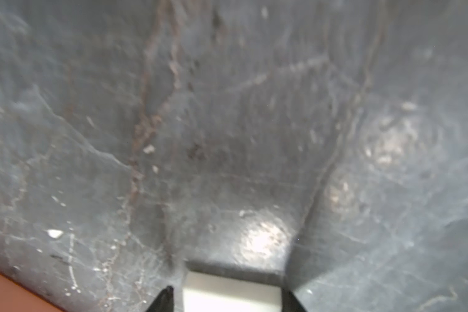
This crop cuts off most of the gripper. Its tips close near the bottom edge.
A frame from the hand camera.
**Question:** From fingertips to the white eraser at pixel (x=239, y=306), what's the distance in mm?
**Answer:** 5 mm

